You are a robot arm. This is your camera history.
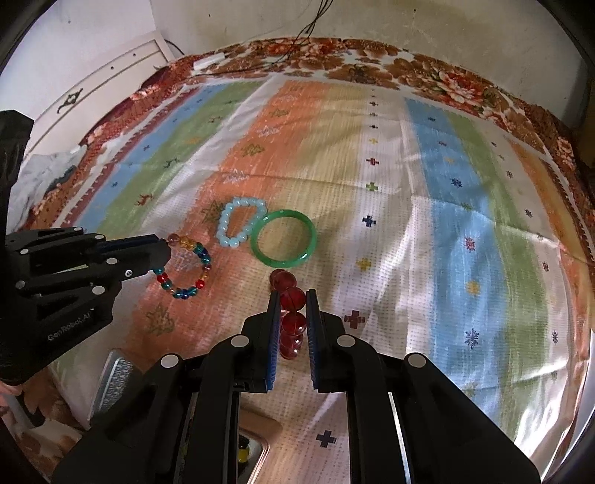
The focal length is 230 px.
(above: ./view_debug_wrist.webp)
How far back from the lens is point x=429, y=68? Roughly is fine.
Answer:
About 51 centimeters.
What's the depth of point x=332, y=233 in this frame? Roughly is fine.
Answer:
About 25 centimeters.
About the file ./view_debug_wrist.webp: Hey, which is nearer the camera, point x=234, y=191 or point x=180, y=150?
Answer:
Point x=234, y=191.
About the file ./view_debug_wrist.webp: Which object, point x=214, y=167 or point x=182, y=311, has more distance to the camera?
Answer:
Point x=214, y=167.
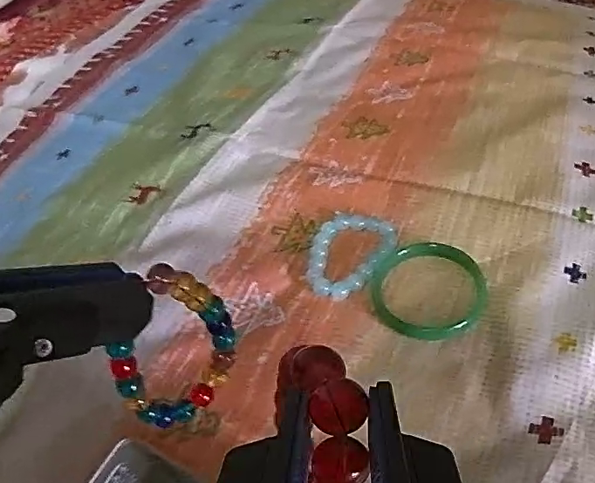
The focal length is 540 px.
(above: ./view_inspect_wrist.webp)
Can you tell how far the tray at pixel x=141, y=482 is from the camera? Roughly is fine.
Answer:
About 23 centimeters.
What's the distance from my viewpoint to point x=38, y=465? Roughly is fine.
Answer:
About 27 centimeters.
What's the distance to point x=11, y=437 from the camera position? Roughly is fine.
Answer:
About 28 centimeters.
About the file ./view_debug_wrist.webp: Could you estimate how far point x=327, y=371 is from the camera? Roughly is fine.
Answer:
About 7 centimeters.
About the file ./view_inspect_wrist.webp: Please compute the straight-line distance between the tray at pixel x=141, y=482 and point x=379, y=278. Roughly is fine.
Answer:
About 19 centimeters.
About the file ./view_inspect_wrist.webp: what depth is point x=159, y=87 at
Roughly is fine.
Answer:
About 55 centimeters.
